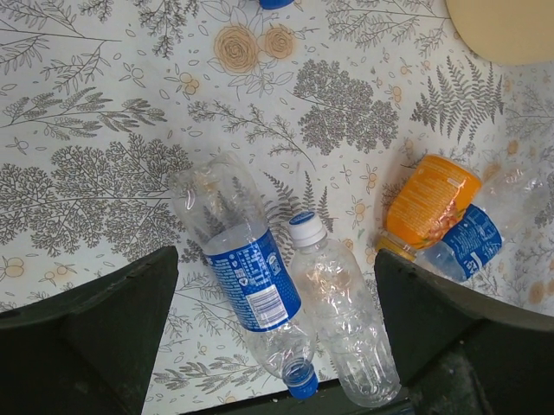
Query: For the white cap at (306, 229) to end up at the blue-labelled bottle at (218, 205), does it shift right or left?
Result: left
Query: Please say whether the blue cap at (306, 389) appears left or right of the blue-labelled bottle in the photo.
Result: right
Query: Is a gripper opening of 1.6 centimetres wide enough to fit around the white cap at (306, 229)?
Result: nope
